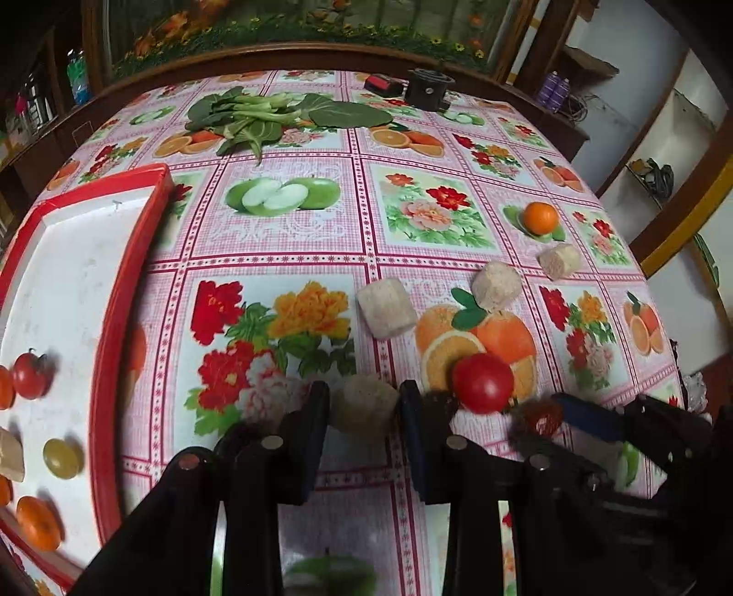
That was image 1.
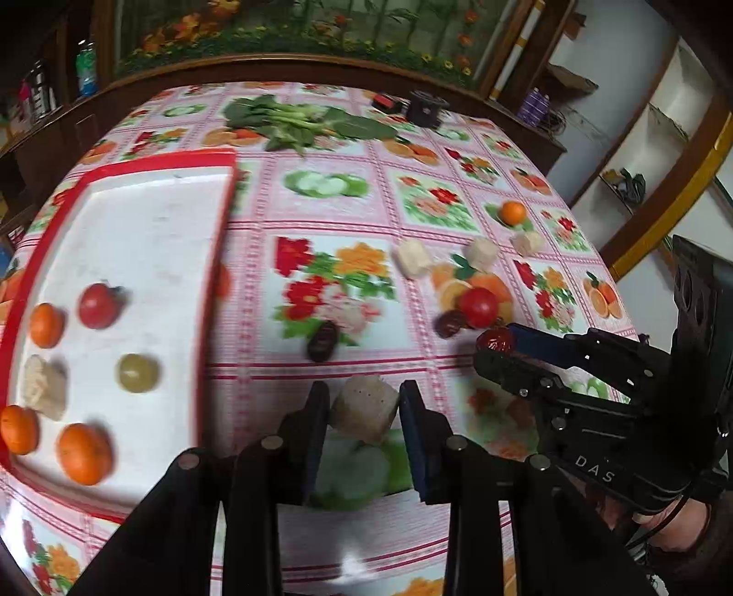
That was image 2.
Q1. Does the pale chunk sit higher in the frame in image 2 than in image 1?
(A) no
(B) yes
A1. (A)

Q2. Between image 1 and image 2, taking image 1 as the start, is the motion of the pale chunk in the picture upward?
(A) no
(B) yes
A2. (A)

